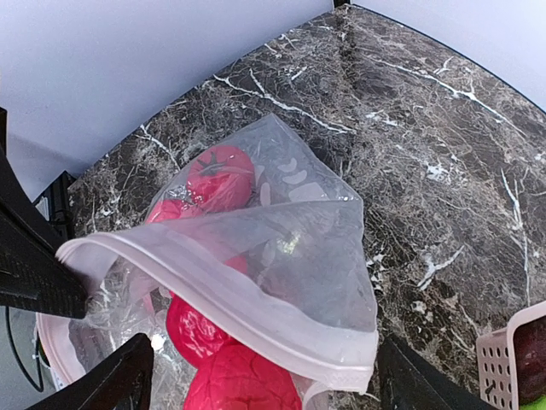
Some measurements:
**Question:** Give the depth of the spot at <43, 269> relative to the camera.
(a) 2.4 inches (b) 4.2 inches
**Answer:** (a)

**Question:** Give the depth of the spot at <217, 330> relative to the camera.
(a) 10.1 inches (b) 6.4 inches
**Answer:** (b)

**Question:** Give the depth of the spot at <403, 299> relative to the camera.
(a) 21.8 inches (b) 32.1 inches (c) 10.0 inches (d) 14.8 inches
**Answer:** (c)

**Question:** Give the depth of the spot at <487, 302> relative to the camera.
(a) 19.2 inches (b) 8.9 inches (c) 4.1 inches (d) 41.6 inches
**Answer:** (b)

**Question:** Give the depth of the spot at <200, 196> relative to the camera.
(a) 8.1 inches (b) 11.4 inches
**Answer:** (b)

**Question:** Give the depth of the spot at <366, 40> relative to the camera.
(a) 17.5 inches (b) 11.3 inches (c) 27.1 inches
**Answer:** (a)

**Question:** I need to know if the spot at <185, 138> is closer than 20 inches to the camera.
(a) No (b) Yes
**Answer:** (b)

